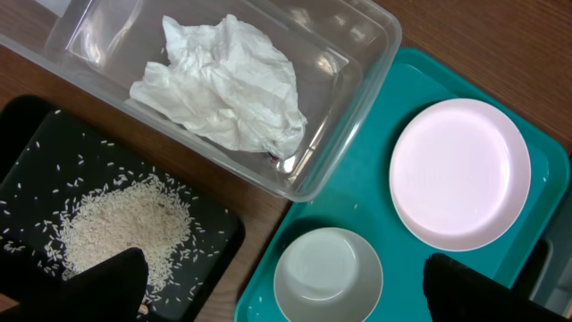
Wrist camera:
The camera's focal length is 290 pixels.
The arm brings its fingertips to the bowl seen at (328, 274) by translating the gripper 52 mm right, 209 mm down and 189 mm forward.
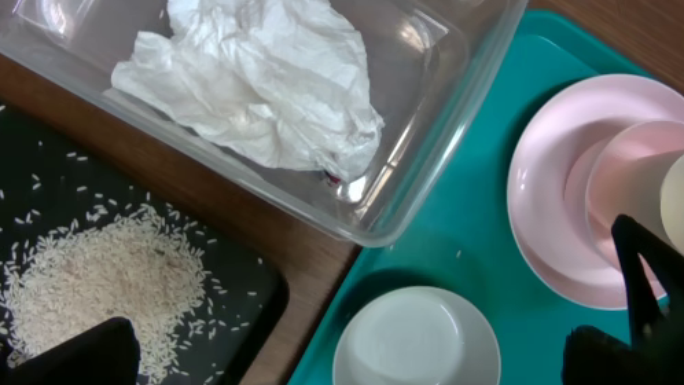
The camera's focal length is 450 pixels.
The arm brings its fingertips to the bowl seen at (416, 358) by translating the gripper 52 mm right, 211 mm down and 191 mm forward.
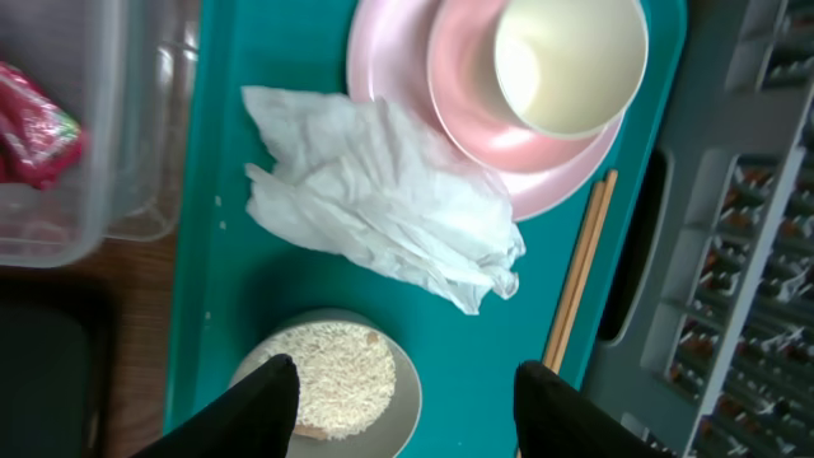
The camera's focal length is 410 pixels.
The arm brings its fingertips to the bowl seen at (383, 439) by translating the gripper 17 mm left, 190 mm down and 127 mm forward.
